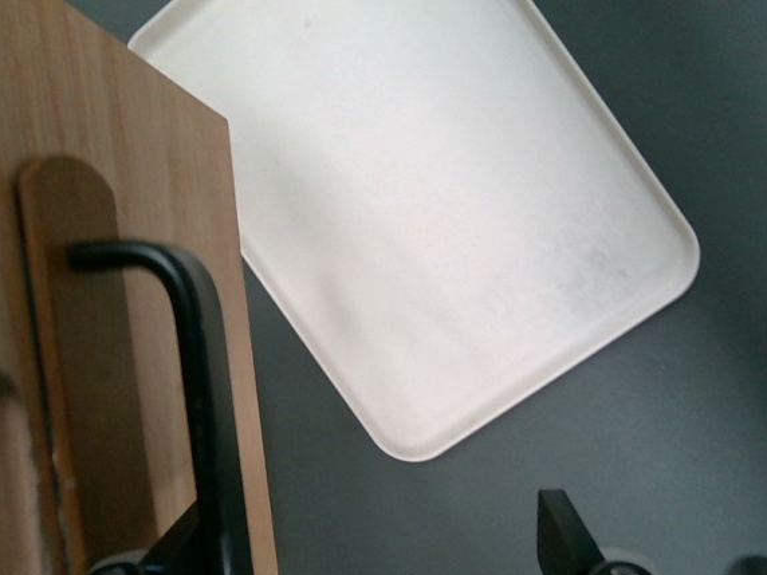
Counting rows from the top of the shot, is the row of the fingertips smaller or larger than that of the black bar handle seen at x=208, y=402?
Larger
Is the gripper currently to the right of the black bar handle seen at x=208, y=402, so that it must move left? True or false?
True
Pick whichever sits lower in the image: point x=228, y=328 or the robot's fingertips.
The robot's fingertips
